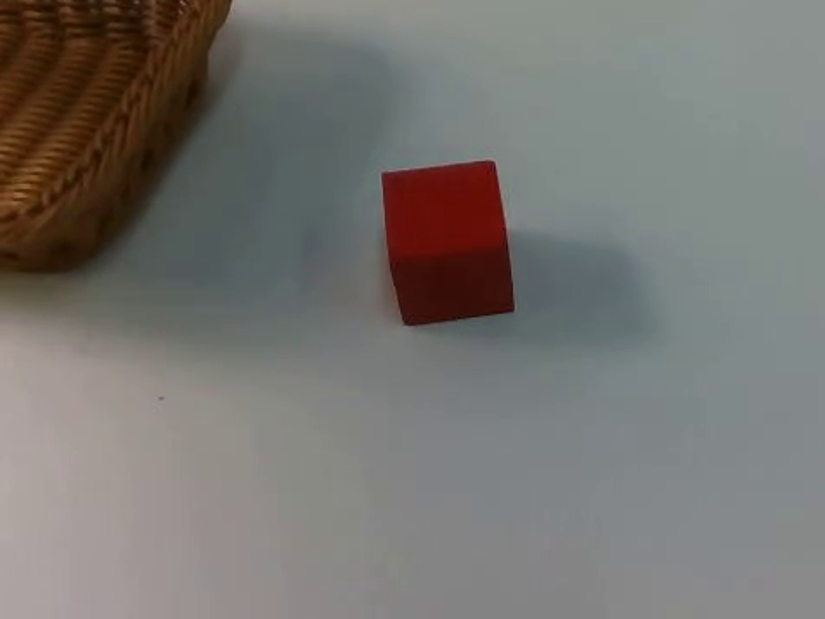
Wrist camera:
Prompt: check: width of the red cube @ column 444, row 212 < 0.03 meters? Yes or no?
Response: no

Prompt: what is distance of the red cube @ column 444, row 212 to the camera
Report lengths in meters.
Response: The camera is 0.44 meters from the red cube @ column 444, row 212.

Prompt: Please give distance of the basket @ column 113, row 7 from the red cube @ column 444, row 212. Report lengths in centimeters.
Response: They're about 25 centimeters apart.

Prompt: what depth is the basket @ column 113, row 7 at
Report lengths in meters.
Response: Its depth is about 0.56 meters.

